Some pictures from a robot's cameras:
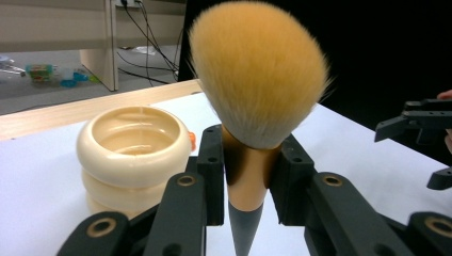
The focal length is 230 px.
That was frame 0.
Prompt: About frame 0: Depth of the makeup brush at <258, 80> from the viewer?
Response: 61 millimeters

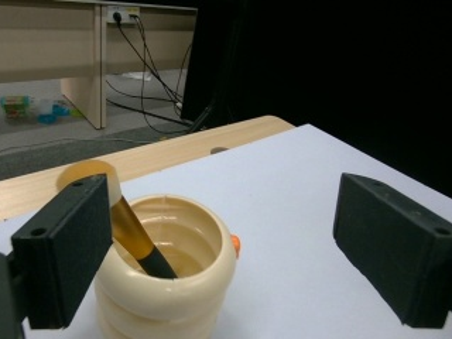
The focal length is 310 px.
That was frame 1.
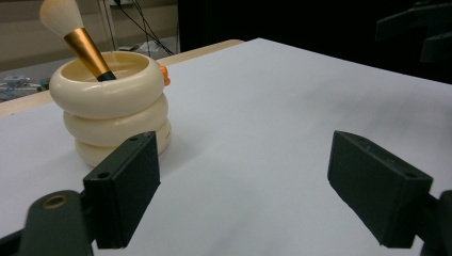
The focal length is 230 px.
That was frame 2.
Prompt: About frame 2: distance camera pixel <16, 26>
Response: 1212 millimeters

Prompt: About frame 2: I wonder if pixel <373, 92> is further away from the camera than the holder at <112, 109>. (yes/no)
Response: Yes

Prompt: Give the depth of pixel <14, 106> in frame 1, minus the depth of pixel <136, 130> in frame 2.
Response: 1427 millimeters

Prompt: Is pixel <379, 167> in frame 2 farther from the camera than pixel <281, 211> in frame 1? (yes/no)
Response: No

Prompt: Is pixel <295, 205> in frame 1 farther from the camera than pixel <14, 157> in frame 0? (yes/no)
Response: Yes

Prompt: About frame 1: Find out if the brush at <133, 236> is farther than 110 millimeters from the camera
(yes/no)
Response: Yes

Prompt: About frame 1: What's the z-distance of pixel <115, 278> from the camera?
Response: 186 millimeters

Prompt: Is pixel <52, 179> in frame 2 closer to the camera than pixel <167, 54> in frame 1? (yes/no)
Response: Yes

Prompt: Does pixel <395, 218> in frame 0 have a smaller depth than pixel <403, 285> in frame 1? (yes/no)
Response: No

